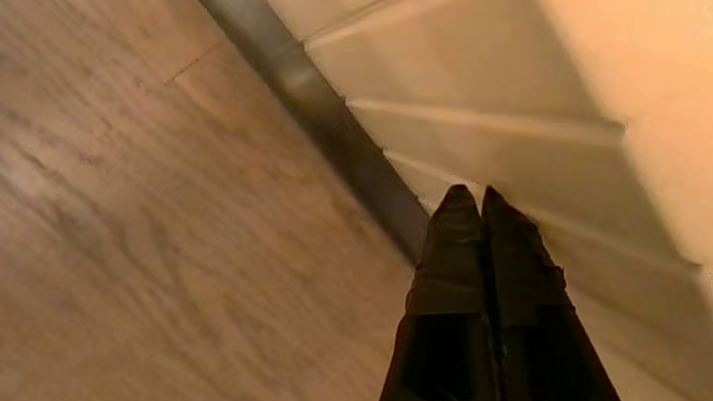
point (x=60, y=355) camera distance (mm): 462
3D distance between point (x=264, y=141) and point (x=154, y=3) (mm): 115
point (x=260, y=122) / point (x=330, y=202) distance (mm): 81
